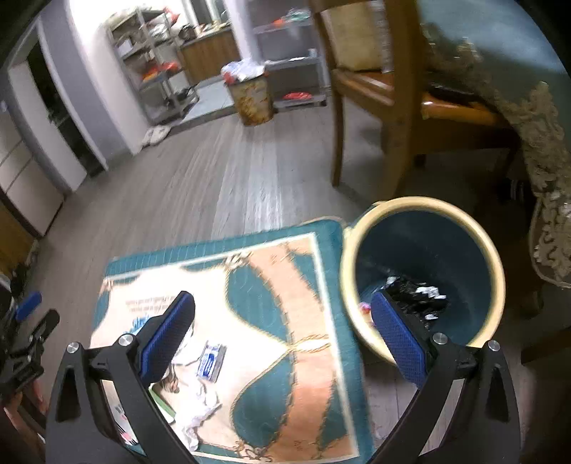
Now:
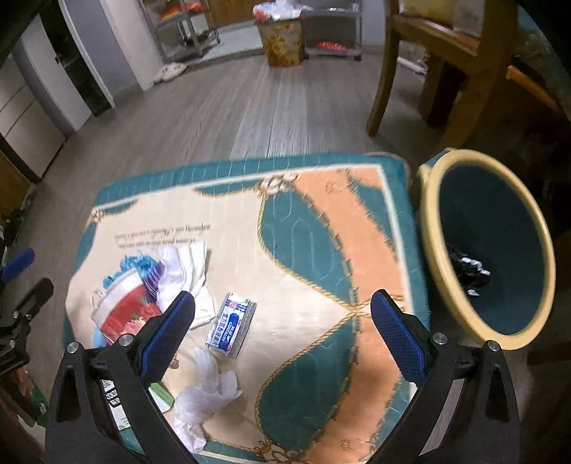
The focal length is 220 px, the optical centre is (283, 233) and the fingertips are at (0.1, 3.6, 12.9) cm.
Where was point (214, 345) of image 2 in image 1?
[200, 374]
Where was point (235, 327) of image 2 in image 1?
[213, 362]
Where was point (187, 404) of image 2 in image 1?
[184, 413]
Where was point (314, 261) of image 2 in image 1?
[262, 315]
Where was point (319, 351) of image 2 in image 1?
[269, 376]
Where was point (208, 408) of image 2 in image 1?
[199, 416]
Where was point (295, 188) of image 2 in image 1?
[249, 263]
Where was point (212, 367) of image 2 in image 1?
[200, 388]
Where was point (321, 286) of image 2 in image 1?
[268, 332]
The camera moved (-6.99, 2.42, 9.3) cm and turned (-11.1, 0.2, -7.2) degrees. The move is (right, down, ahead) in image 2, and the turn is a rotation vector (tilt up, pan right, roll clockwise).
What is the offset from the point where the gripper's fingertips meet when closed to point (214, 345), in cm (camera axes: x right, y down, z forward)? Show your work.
In image 1: (200, 374)
Lens distortion: too large to triangulate
Depth: about 17.3 cm
Right of the camera: about -6.2 cm
Down from the camera: about 10.1 cm
Offset = (right, down, depth) - fingertips = (-6.2, 10.1, 17.3) - (0.1, 3.6, 12.9) = (-6.3, 6.5, 4.4) cm
Between the fingers? no
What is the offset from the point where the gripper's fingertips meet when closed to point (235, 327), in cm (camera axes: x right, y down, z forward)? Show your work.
In image 1: (213, 362)
Lens distortion: too large to triangulate
Depth: about 18.2 cm
Right of the camera: about -4.3 cm
Down from the camera: about 8.5 cm
Offset = (right, down, depth) - fingertips = (-4.3, 8.5, 18.2) - (0.1, 3.6, 12.9) = (-4.4, 4.9, 5.3) cm
Between the fingers? no
